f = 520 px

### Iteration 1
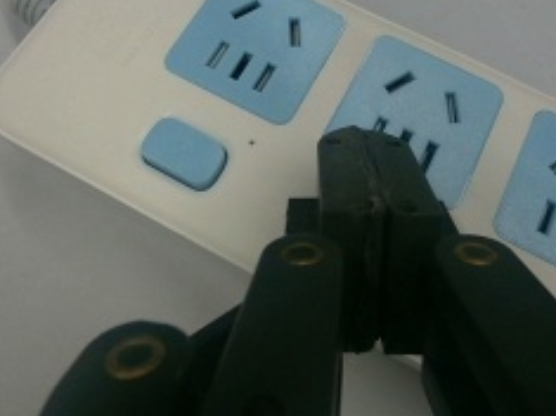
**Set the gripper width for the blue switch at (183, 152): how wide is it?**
1.2 centimetres


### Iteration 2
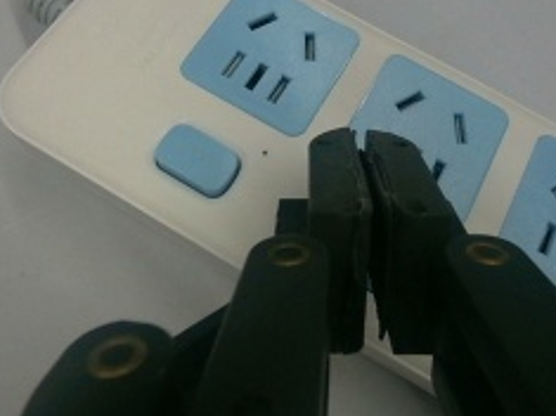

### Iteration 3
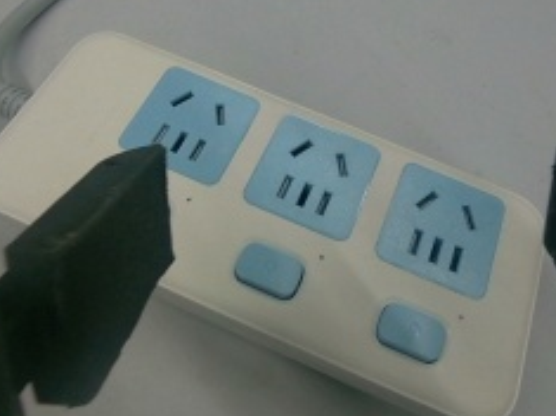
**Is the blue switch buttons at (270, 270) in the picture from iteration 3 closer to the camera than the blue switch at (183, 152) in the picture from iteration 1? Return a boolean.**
False

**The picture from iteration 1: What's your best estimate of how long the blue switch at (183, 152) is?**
1.9 centimetres

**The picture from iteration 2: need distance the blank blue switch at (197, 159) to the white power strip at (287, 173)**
2.0 centimetres

